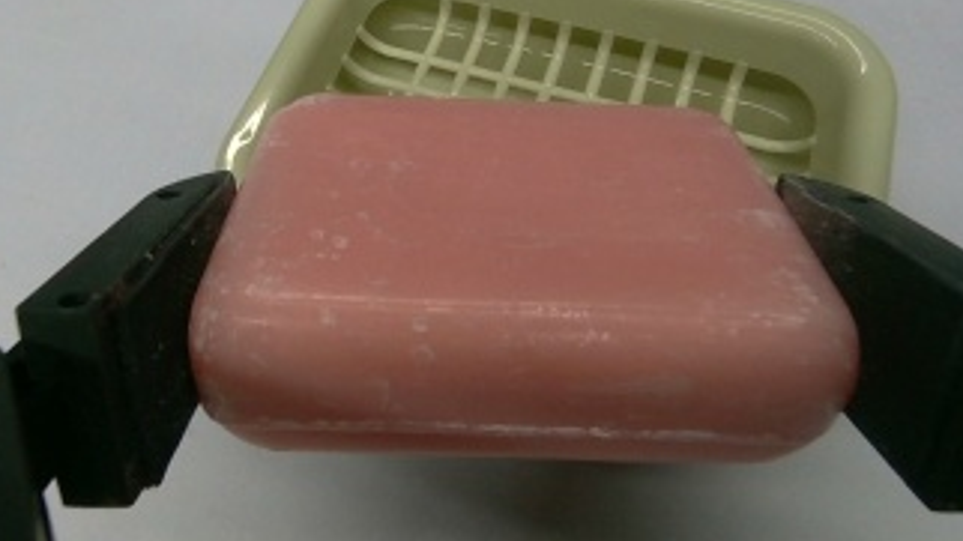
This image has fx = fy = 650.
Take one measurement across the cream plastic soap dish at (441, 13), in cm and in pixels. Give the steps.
Physical span ≈ 12.1 cm
Edge pixels: (280, 49), (890, 71)
Apparent span = √((890 - 280)² + (71 - 49)²) = 610 px
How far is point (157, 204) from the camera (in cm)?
8.4
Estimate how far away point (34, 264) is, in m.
0.158
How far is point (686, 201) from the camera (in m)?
0.081
